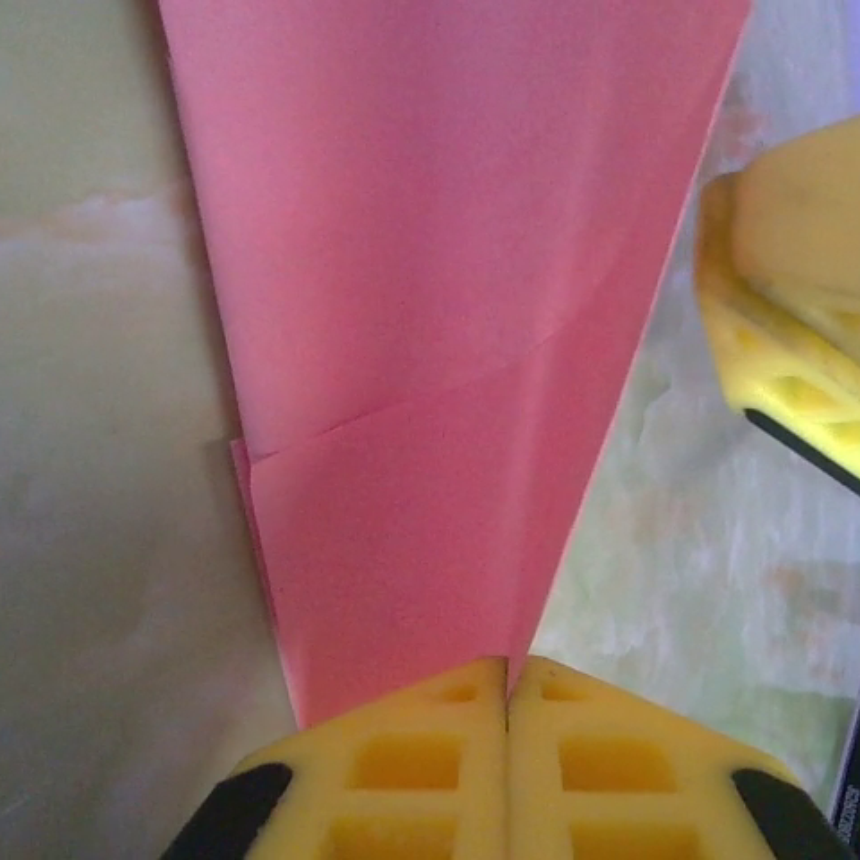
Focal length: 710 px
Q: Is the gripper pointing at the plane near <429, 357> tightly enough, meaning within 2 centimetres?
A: Nope
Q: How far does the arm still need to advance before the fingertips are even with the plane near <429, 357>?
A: 20 millimetres
